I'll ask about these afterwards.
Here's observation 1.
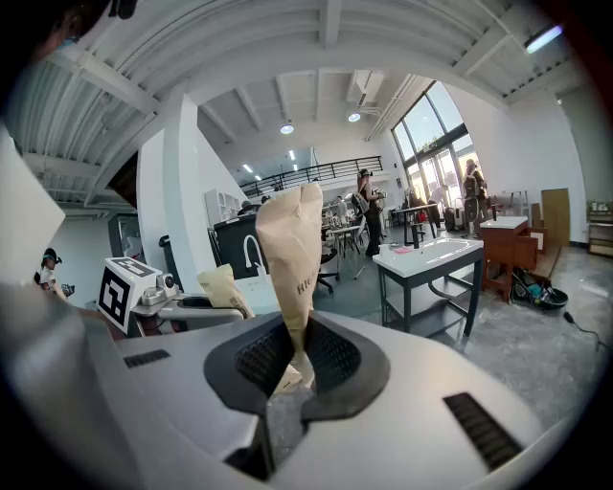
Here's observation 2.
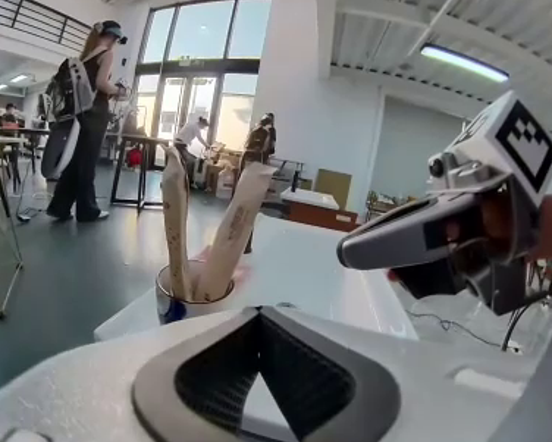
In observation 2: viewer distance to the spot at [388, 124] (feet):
11
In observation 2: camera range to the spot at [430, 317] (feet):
5
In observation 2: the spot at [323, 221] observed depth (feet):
5
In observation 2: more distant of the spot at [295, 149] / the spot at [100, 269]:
spot at [295, 149]
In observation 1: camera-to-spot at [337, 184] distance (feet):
19
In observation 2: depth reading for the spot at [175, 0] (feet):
11
